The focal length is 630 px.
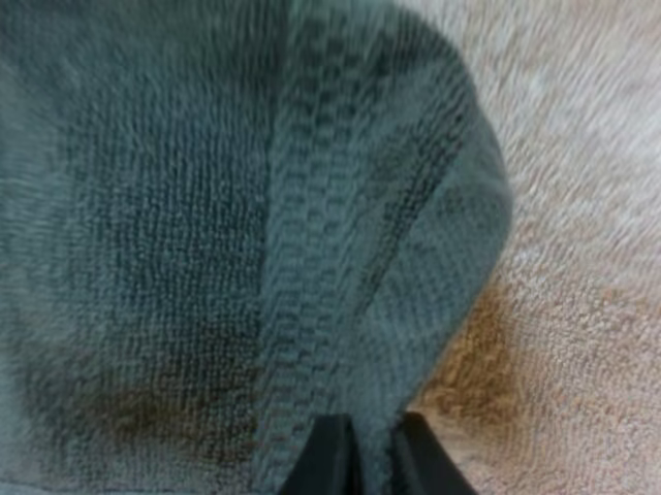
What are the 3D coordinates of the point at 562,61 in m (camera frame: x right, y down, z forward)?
(0.074, -0.065, 0.210)

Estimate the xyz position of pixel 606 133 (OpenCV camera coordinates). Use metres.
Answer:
(0.091, -0.042, 0.215)

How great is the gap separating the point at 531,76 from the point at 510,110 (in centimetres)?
1.3

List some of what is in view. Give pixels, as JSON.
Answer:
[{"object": "towel", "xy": [207, 206]}]

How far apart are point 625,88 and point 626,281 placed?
0.217 feet

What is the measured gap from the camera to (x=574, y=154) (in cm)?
21.5

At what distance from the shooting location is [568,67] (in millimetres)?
211

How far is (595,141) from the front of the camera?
215 millimetres

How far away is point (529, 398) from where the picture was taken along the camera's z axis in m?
0.226

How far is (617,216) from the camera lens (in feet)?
0.719

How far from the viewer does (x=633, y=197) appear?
21.8 centimetres

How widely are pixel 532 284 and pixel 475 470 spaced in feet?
0.232

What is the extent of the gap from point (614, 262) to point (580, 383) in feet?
0.147

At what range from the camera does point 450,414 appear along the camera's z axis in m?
0.225

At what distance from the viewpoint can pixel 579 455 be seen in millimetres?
230
